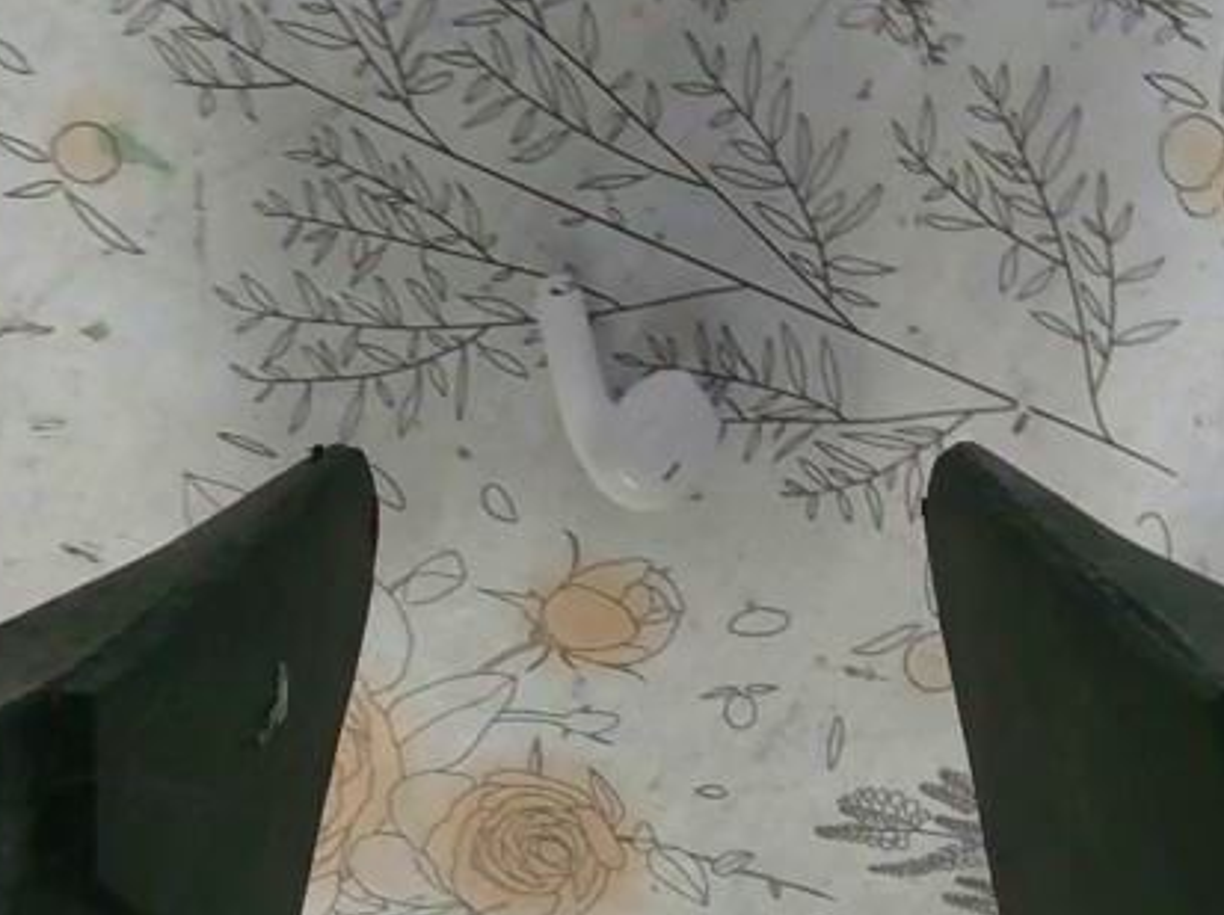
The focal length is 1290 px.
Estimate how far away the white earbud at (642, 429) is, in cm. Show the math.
Physical span ≈ 2.5 cm
Opposite edges: (545, 349), (698, 476)
Span in the image = √((698 - 545)² + (476 - 349)²) = 199 px
Depth = focal length × physical span / span in the image = 1290 × 2.5 / 199 = 16.2 cm
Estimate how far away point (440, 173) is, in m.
0.16
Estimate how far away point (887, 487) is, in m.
0.17
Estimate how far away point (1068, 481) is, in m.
0.17
